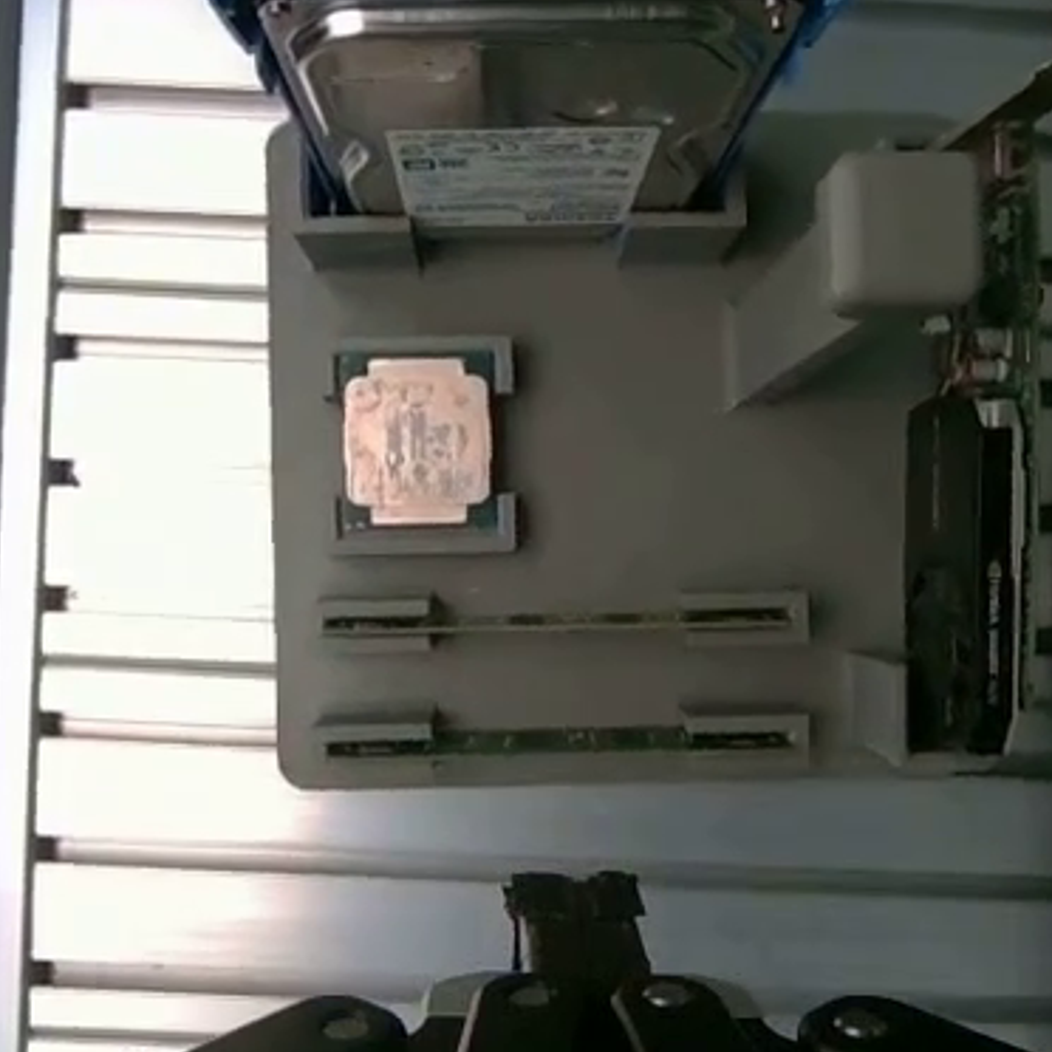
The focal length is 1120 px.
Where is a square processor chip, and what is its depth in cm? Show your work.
Location: (419, 439)
Endpoints: (417, 360), (417, 524)
Span in the image = 524 − 360 = 164 px
Real span ≈ 4.9 cm
Distance = focal length × real span ÷ span in the image = 1120 × 4.9 ÷ 164 = 33.5 cm
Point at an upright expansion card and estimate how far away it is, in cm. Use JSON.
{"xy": [968, 575], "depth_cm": 27.9}
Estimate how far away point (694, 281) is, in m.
0.345
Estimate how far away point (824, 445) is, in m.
0.345
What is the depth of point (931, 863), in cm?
35.3
